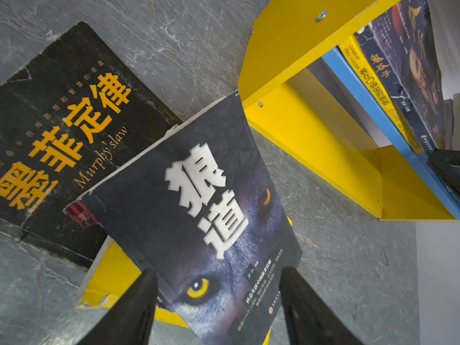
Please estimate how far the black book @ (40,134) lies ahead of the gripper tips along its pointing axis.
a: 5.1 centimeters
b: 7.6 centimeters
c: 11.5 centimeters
b
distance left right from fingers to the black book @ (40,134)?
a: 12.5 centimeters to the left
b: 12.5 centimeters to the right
a
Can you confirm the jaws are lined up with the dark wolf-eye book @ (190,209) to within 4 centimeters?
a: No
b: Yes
b
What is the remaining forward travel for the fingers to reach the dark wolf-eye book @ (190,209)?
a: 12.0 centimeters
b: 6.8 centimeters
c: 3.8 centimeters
b
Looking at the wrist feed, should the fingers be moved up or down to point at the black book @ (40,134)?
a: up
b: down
a
